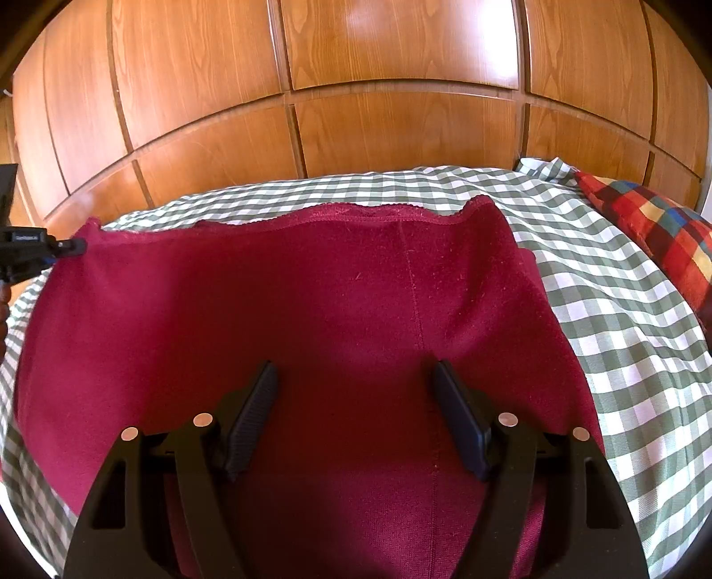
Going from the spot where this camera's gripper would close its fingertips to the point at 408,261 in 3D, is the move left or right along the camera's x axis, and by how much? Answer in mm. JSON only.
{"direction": "right", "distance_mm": 28}

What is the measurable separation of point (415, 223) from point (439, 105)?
311mm

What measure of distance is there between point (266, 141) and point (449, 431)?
0.48m

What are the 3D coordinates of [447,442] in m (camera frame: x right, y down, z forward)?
(0.034, 0.055, 0.089)

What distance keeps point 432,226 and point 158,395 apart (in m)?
0.19

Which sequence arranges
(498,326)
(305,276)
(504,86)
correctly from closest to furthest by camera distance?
(498,326)
(305,276)
(504,86)

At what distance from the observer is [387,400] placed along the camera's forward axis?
10.4 cm

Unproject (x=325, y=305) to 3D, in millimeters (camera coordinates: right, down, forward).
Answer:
(-16, 4, 137)

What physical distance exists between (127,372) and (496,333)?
20.2cm

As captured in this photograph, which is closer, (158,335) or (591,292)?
(158,335)

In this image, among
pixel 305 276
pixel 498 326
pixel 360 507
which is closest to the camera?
pixel 360 507

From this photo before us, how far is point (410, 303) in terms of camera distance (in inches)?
5.30

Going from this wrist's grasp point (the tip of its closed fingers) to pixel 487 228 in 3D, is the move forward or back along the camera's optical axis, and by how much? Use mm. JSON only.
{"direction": "forward", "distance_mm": 28}

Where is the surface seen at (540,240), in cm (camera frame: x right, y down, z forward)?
(16.9, -5.2, 20.8)

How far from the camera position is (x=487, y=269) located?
0.14m

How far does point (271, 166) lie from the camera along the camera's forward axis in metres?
0.43

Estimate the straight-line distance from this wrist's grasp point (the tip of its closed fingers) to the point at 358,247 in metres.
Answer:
0.07

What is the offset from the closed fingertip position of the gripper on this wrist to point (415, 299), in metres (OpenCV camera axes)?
(0.028, -0.036, 0.007)

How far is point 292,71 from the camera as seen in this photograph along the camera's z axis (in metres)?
0.31

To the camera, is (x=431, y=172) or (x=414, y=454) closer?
(x=414, y=454)

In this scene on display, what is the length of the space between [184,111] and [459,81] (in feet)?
1.56

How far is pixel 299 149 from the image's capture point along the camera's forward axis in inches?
16.10

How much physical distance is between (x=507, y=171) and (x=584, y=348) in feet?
1.00

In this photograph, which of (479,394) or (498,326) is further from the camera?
(498,326)

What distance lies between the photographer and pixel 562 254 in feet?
0.64

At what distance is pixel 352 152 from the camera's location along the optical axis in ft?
1.33

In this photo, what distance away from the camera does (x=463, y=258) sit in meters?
0.15
